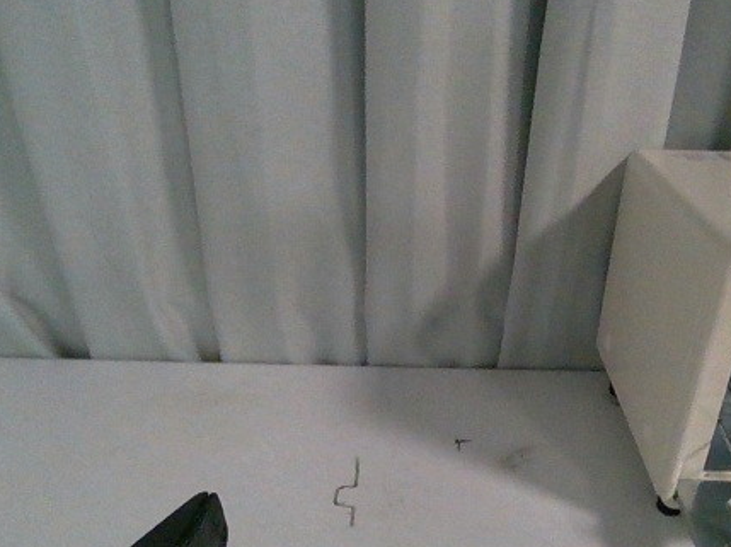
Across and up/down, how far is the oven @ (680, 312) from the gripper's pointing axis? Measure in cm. The gripper should go 14.5 centimetres right and 11.2 centimetres down.
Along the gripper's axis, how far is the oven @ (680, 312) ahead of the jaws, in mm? 288 millimetres or so.
